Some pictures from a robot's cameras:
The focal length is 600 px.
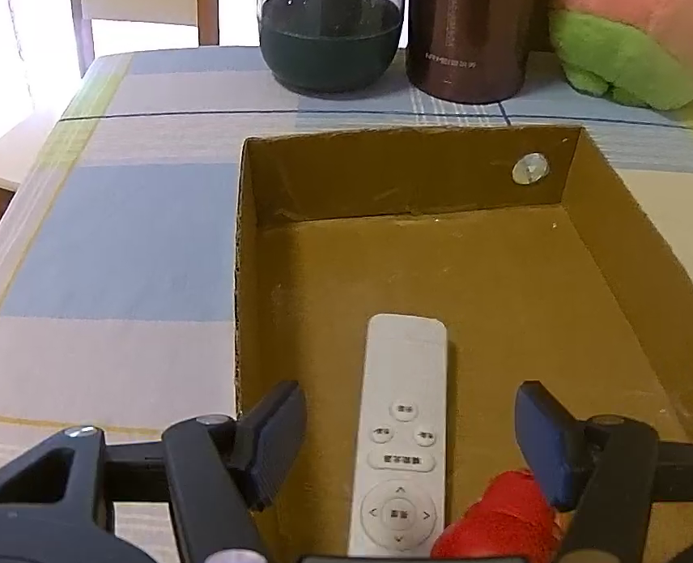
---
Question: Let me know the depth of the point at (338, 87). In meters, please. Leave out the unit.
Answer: 0.49

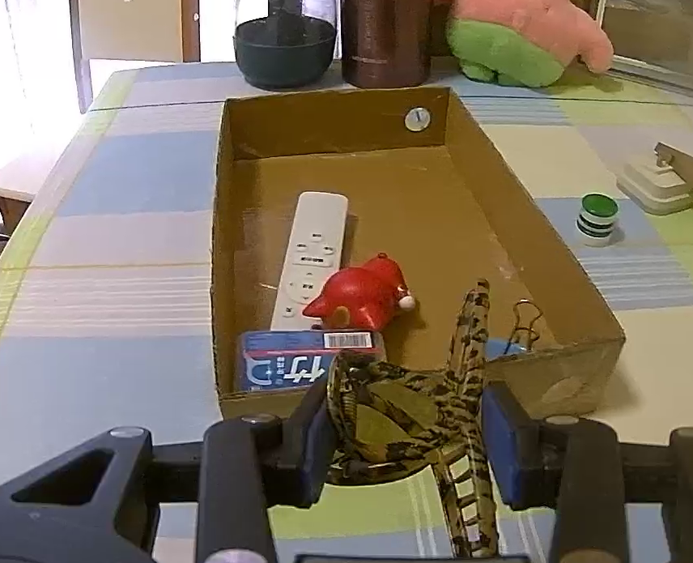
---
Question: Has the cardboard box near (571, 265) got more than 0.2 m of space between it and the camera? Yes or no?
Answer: Yes.

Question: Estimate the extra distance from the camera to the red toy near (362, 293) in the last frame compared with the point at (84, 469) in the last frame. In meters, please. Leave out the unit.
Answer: 0.28

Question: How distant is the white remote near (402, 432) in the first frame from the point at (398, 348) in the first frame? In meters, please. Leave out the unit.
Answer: 0.05

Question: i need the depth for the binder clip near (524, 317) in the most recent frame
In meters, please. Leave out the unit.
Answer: 0.40

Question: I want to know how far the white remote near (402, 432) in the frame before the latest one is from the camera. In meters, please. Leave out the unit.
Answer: 0.26

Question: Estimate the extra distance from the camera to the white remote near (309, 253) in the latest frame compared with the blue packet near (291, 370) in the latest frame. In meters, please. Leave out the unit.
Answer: 0.10

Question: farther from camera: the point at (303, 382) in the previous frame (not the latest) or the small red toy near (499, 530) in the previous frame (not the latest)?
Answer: point at (303, 382) in the previous frame (not the latest)

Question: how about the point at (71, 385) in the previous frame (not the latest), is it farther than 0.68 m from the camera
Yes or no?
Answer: No.

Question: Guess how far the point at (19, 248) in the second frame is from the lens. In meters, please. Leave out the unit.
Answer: 0.47

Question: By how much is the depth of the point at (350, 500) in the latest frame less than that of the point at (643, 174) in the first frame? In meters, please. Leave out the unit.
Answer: 0.12

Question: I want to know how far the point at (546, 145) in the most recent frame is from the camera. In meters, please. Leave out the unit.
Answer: 0.58

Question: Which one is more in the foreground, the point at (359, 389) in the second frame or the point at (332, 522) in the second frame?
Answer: point at (359, 389) in the second frame

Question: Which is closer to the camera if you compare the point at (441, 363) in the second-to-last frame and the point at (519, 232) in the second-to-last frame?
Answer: point at (441, 363) in the second-to-last frame

